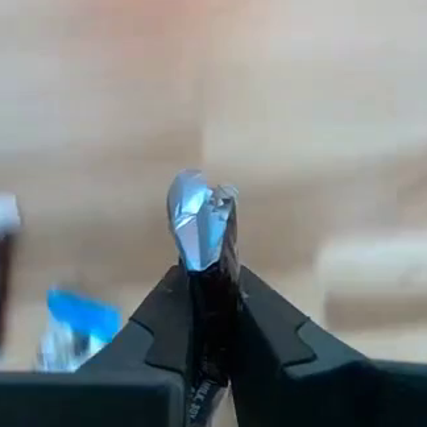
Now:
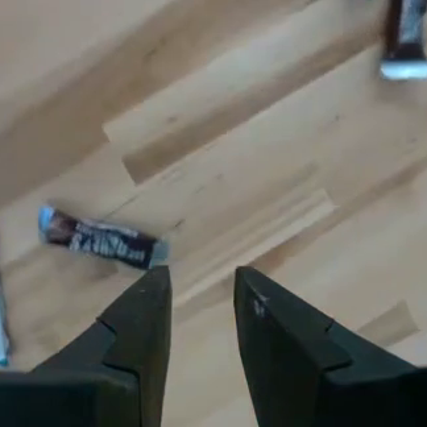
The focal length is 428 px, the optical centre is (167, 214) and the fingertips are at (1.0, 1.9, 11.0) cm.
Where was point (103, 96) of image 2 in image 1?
[332, 211]
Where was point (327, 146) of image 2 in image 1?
out of view
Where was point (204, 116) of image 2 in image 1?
out of view
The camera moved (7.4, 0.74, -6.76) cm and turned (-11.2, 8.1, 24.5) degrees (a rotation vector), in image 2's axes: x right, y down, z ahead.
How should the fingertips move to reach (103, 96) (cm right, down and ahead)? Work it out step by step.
Same point in image 1: (332, 211)
Lens distortion: small
Without the rotation = (332, 211) rotated by (11.2, -8.1, -24.5) degrees = (238, 75)
Disparity in x = 238 − 103 = 135 px
Pixels from centre = 238 − 167 = 71 px
Depth = (focal length × move right − pixels from centre × move ahead) / disparity = (428 × 7.4 − 71 × (-6.76)) / 135 = (3167.2 − (-479.96)) / 135 = 3647.16 / 135 = 27.0 cm
Right of the camera = (x − centre x) × depth / focal length = (103 − 167) × 27.0 / 428 = -4.0 cm
Down from the camera = (y − centre y) × depth / focal length = (96 − 214) × 27.0 / 428 = -7.4 cm
Offset = (right, down, depth) − fingertips = (-4.0, -7.4, 27.0) − (1.0, 1.9, 11.0) = (-5.0, -9.3, 16.0) cm
Between the fingers? no
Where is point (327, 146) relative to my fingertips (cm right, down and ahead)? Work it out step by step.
Same point in image 1: out of view, so can't triangulate
Estimated depth ≈ 29.3 cm
Right of the camera = (x − centre x) × depth / focal length = (327 − 167) × 29.3 / 428 = 11.0 cm
Down from the camera = (y − centre y) × depth / focal length = (146 − 214) × 29.3 / 428 = -4.7 cm
Offset = (right, down, depth) − fingertips = (11.0, -4.7, 29.3) − (1.0, 1.9, 11.0) = (10.0, -6.6, 18.3) cm
Between the fingers? no
